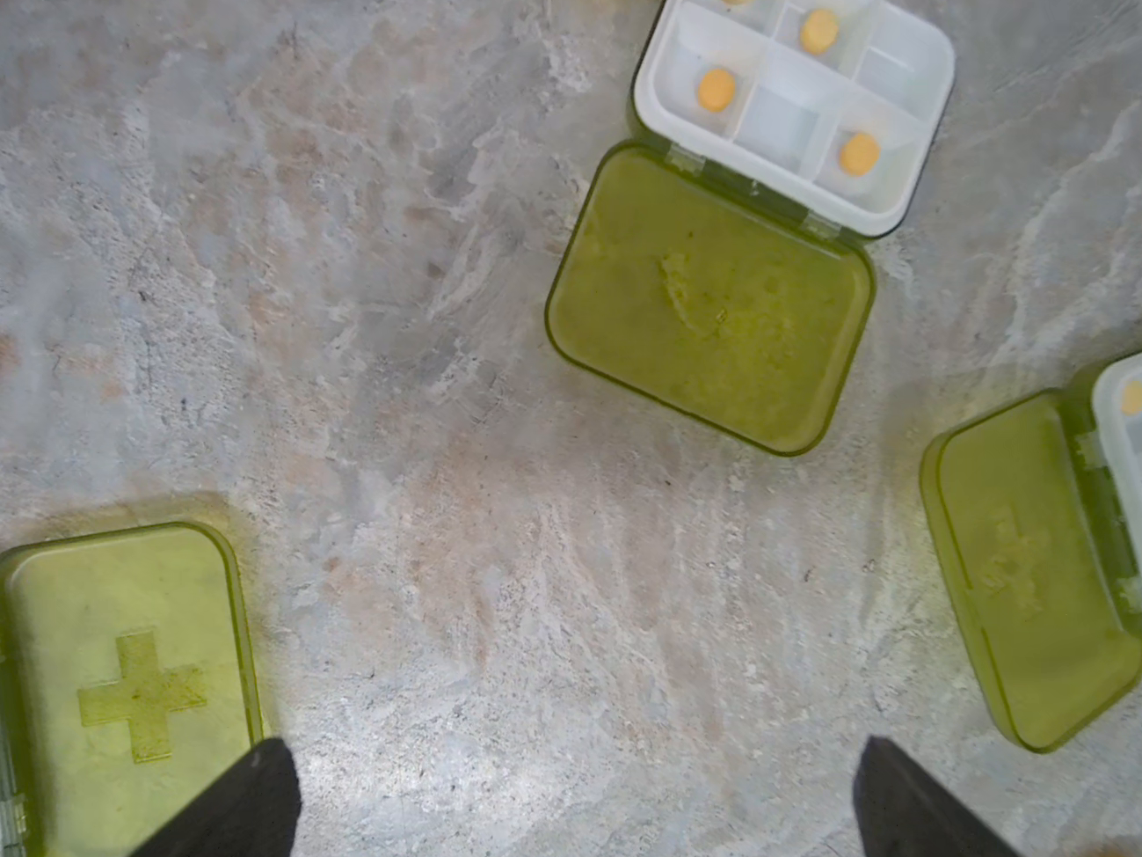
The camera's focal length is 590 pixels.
- the green lid at (1027,536) overall length (cm): 10.6
- the green lid at (1027,536) breadth (cm): 6.5
- the green lid at (1027,536) z distance from camera (cm): 21.0
